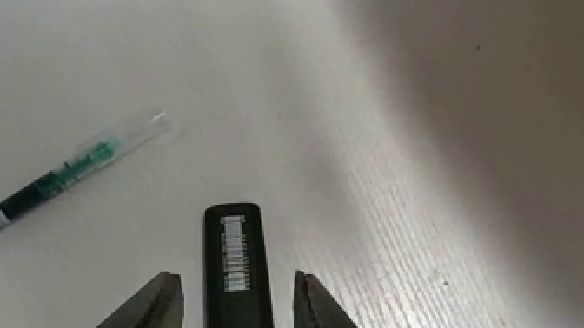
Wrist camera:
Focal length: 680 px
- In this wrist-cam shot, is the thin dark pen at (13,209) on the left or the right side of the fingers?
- Left
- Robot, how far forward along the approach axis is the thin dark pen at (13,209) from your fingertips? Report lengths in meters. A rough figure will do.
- 0.10 m
